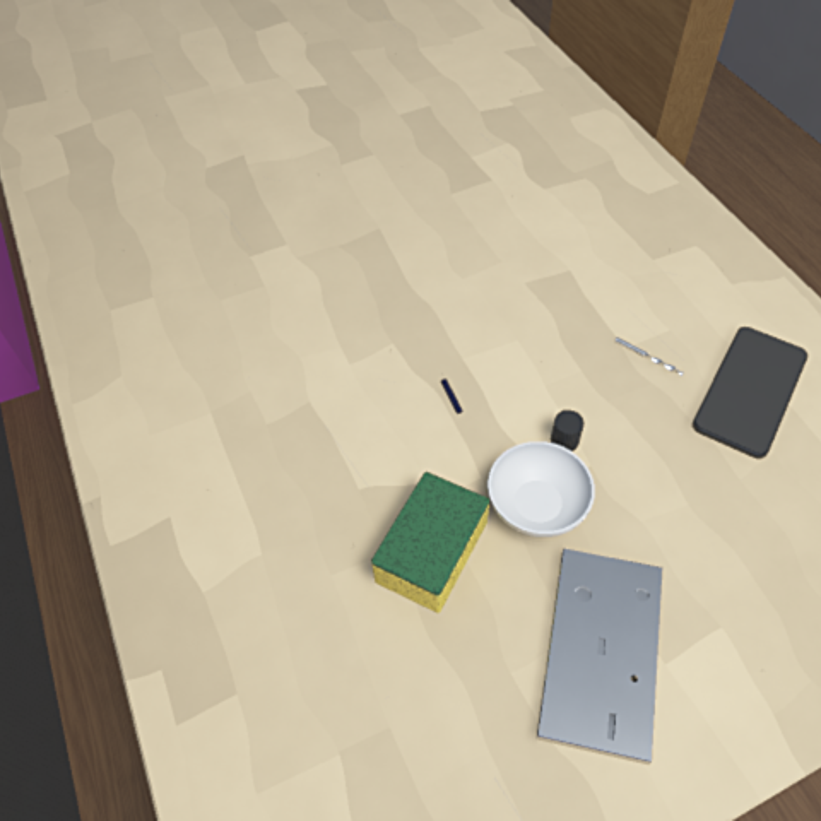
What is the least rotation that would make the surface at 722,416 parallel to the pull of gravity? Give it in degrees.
~90°

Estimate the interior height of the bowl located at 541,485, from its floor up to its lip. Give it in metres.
~0.025m

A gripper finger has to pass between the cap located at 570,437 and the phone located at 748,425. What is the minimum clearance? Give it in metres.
~0.103m

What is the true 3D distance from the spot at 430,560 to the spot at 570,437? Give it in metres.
~0.170m

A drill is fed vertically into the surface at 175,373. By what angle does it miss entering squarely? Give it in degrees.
~0°

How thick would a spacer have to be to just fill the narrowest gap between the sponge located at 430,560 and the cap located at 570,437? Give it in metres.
~0.095m

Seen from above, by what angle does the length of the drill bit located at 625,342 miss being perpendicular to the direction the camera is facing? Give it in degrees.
~38°

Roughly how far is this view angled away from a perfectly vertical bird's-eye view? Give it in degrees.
~36°

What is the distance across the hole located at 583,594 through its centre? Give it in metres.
~0.013m

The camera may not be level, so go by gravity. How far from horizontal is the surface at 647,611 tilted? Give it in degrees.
~1°

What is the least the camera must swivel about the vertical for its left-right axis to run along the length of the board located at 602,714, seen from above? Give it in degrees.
~76°

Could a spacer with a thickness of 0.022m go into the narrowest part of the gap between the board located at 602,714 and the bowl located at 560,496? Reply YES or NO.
NO

